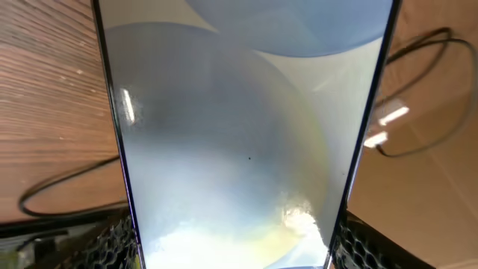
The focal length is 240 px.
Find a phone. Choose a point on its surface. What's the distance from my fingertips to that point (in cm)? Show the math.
Where the fingertips would meet: pixel (237, 220), depth ~ 9.5 cm
Phone: pixel (239, 149), depth ~ 7.7 cm
Ahead = object depth - fingertip depth = 7.7 - 9.5 = -1.8 cm
Right of the fingertips ~ 0.1 cm
Down from the fingertips ~ -2.9 cm
Distance = sqrt(ahead**2 + right**2 + down**2) = sqrt((-1.8)**2 + 0.1**2 + (-2.9)**2) = 3.4 cm
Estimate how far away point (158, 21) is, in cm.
6.4
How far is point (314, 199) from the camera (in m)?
0.082
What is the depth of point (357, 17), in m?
0.062
